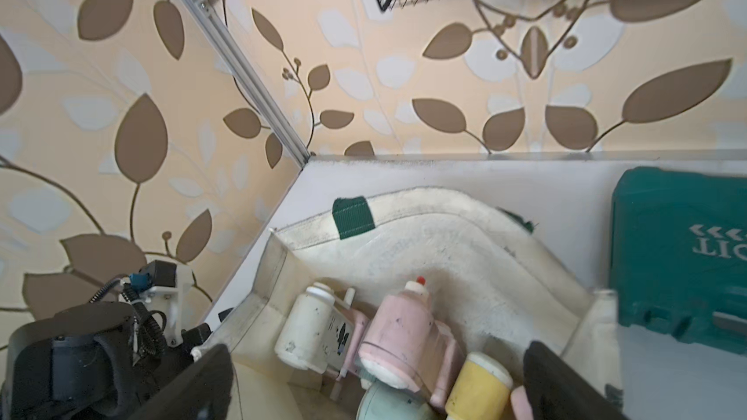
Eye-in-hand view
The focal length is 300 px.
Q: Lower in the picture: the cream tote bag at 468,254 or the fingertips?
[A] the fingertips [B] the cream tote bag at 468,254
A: [A] the fingertips
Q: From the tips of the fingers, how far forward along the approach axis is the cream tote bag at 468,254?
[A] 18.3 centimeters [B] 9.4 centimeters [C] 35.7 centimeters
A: [A] 18.3 centimeters
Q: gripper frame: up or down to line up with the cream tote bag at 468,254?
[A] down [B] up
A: [A] down
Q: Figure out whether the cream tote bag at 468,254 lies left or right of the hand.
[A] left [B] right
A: [B] right
